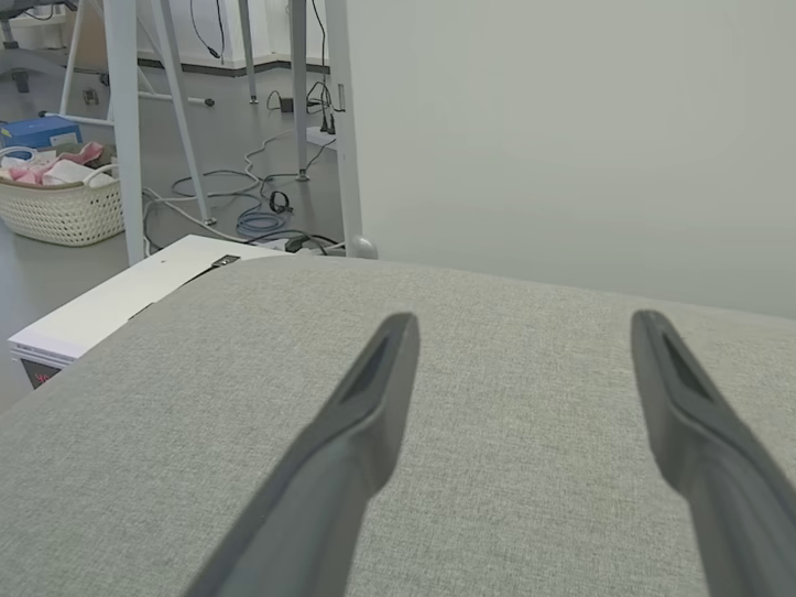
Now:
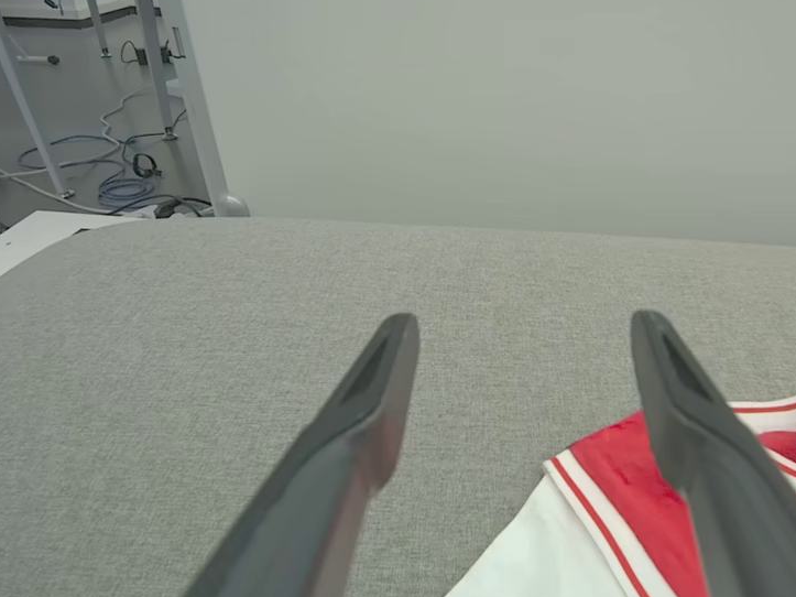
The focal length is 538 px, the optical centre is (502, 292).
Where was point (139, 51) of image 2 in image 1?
[284, 100]
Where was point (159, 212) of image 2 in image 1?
[288, 245]
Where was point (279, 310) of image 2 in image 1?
[427, 355]
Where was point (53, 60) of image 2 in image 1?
[209, 102]
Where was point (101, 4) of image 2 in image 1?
[256, 57]
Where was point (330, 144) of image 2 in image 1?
[463, 198]
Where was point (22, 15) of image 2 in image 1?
[191, 63]
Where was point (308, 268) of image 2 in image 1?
[453, 317]
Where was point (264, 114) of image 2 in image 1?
[407, 166]
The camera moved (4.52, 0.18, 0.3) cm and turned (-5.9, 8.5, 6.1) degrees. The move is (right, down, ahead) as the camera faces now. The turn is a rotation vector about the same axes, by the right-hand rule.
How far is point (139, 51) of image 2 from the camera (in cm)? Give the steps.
In image 1: (284, 100)
Lens distortion: too large to triangulate
Estimated depth ~ 215.7 cm
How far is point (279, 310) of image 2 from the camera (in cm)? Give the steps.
In image 1: (427, 355)
Lens distortion: small
With the camera's turn undone = (427, 355) rotated by (5.9, -8.5, -6.1) degrees = (349, 313)
Shift in x = 349 - 279 = 70 px
Pixels from centre = 349 - 502 = -153 px
Depth = (focal length * move right - pixels from centre * move ahead) / shift = (538 * 4.52 - (-153) * 0.3) / 70 = (2431.76 - (-45.9)) / 70 = 2477.66 / 70 = 35.4 cm
